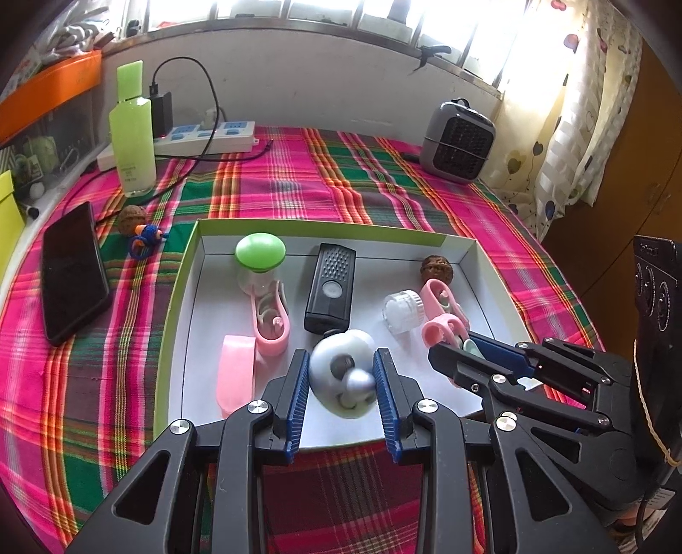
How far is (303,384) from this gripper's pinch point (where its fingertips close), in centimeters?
3.5

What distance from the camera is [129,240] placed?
17.9cm

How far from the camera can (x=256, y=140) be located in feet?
1.105

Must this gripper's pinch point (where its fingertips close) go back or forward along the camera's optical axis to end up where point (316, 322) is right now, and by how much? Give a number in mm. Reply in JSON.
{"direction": "forward", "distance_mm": 23}

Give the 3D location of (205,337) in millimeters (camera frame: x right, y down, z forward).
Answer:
(-86, 30, 149)

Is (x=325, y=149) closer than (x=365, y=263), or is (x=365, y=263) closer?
(x=365, y=263)

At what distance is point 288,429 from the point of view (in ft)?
0.238

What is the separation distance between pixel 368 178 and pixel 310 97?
0.927ft

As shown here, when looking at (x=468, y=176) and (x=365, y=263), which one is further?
(x=468, y=176)

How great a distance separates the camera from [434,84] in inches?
17.42

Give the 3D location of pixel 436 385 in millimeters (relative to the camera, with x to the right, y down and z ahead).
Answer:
(66, 66, 164)

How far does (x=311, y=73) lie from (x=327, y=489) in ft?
1.985

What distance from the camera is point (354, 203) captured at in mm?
272

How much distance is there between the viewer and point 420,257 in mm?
233

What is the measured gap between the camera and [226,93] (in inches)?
14.56

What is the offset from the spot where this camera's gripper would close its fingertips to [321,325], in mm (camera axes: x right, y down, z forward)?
(-12, -13, 25)

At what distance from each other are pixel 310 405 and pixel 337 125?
1.821 feet

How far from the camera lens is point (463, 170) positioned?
0.374 m

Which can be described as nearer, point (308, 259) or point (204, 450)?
point (204, 450)

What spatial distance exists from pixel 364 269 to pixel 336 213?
77mm

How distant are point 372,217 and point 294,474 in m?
0.241

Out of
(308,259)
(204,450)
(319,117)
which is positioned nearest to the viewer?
(204,450)

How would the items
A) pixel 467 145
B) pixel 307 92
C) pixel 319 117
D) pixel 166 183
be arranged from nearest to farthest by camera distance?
pixel 166 183, pixel 467 145, pixel 307 92, pixel 319 117

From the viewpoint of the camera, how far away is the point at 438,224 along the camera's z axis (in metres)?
0.292

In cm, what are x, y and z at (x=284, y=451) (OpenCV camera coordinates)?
(-1.7, 4.8, 6.6)

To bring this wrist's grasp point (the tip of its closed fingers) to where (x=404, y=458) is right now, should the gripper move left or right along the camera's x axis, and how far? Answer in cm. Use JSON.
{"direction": "right", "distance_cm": 1.9}

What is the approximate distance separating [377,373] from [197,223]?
0.152 meters
